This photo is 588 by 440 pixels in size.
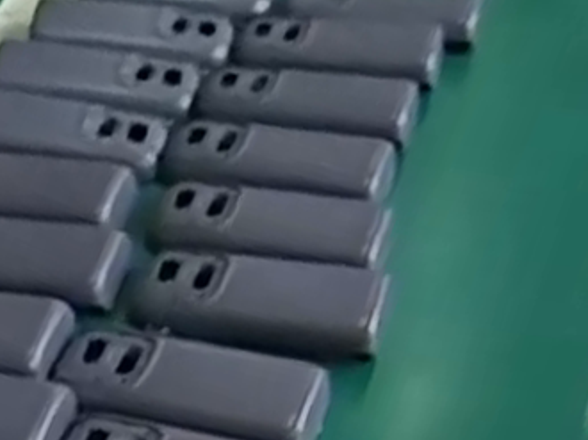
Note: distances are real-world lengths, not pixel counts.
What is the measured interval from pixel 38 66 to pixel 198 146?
99mm

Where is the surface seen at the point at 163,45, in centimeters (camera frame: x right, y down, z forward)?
(-6.6, -8.8, 68.3)

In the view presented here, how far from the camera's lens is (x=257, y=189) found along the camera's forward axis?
1.946ft

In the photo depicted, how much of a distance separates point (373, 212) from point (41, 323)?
0.154m

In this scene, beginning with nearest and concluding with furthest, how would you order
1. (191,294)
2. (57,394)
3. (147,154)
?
(57,394) < (191,294) < (147,154)

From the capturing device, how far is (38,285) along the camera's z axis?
54.9 cm

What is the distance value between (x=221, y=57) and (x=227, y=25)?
34 millimetres

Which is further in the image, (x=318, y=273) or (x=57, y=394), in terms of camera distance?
(x=318, y=273)

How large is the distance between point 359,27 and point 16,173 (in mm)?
199

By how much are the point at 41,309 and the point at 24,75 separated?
6.57 inches

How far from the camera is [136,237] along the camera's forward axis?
583 mm

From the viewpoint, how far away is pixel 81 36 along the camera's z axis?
0.685 meters

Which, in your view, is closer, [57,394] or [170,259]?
[57,394]

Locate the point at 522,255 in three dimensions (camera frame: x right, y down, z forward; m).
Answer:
(0.150, 0.024, 0.901)

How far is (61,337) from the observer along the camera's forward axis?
0.528m

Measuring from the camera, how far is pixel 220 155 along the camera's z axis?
619mm

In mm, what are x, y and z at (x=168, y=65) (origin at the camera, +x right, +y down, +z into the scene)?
(-63, -77, 675)

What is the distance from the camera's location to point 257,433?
0.490 m

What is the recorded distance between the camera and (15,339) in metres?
0.524

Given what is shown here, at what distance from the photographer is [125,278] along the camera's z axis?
0.564 metres

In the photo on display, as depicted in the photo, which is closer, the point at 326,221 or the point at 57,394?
the point at 57,394

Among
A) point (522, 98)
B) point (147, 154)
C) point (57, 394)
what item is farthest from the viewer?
point (522, 98)

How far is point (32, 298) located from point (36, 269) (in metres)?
0.023
